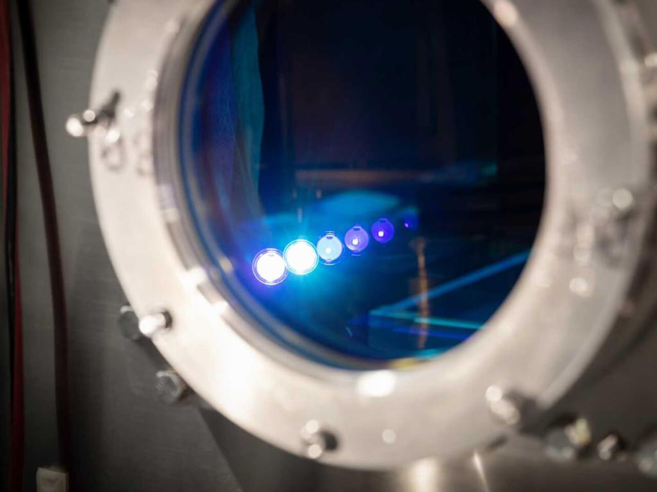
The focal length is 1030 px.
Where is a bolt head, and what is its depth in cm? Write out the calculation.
Position in the image: (568, 441)
Edges: (546, 454), (589, 427)
Span in pixels = sqrt((589 - 546)**2 + (454 - 427)**2) = 51 px
True span ~ 2.0 cm
Depth = focal length * true span / span in pixels = 1030 * 2.0 / 51 = 40.4 cm
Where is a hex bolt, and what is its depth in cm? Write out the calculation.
Position in the image: (92, 118)
Edges: (67, 132), (118, 101)
Span in pixels = sqrt((118 - 67)**2 + (132 - 101)**2) = 60 px
True span ~ 2.7 cm
Depth = focal length * true span / span in pixels = 1030 * 2.7 / 60 = 46.4 cm
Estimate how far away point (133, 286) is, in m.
0.47
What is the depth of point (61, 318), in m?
0.54
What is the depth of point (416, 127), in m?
0.55
